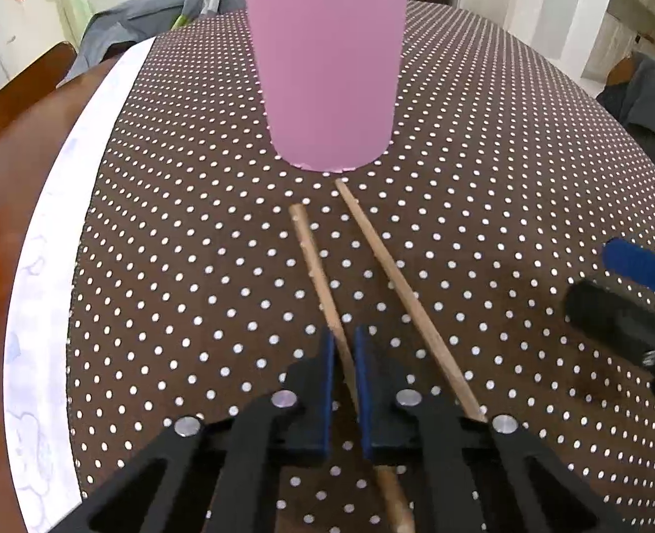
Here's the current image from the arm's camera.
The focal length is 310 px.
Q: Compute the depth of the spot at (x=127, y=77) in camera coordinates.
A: The spot at (x=127, y=77) lies at roughly 28 cm from the camera.
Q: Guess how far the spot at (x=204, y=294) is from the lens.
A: The spot at (x=204, y=294) appears at a camera distance of 14 cm.
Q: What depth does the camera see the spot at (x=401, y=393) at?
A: Relative to the camera, the spot at (x=401, y=393) sits at a depth of 8 cm.
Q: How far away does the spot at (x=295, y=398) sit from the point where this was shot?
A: The estimated depth of the spot at (x=295, y=398) from the camera is 8 cm.
